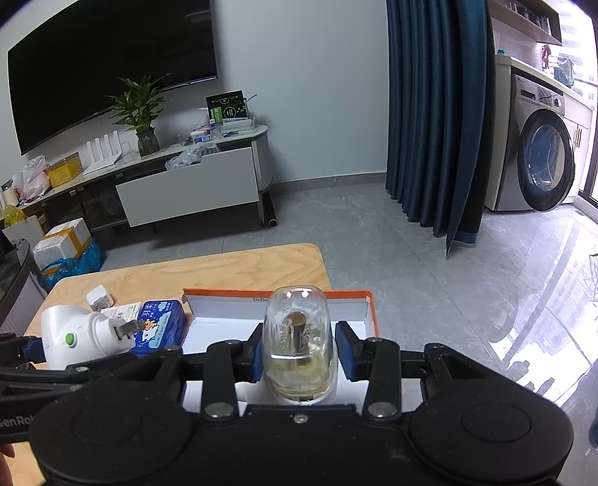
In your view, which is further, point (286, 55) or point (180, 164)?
point (286, 55)

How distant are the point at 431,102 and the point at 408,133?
0.851ft

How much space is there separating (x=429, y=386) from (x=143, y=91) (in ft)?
4.614

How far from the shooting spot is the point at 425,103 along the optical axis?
3.093ft

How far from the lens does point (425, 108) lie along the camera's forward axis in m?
0.953

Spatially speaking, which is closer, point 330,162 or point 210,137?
point 210,137

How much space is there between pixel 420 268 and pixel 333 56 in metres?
1.149

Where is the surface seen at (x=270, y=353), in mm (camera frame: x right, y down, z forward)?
(-13, 38, 112)

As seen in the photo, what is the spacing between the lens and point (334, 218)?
1358mm

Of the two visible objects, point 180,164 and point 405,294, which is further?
point 180,164

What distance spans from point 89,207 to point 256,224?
0.899m

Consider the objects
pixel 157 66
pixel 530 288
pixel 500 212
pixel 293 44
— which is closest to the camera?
pixel 530 288

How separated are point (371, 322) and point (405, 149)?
1.214 m

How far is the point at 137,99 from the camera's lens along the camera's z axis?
94.9cm

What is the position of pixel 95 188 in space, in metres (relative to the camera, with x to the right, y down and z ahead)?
(-1.017, -0.367, 1.071)

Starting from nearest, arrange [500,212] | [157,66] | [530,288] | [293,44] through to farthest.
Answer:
[530,288] → [157,66] → [293,44] → [500,212]

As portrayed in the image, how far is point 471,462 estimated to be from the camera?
3.4 centimetres

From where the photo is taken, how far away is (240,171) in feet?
3.427

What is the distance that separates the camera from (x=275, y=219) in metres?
1.332

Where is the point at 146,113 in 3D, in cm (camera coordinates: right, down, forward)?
(-70.9, -68.3, 100.2)

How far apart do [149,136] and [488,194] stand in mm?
1826

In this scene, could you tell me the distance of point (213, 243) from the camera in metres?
1.253

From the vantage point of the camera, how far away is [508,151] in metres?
1.086
